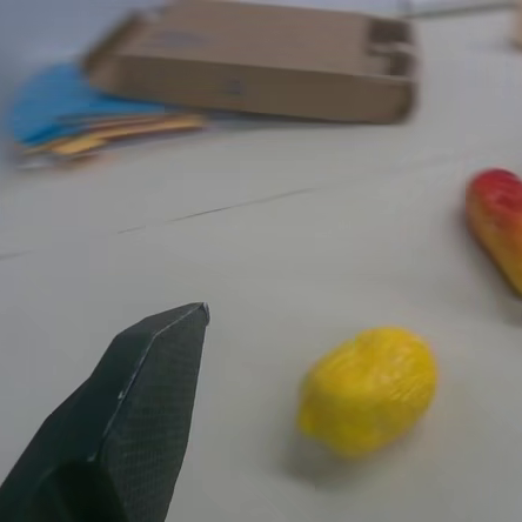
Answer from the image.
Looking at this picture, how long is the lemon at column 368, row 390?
Roughly 2.8 inches.
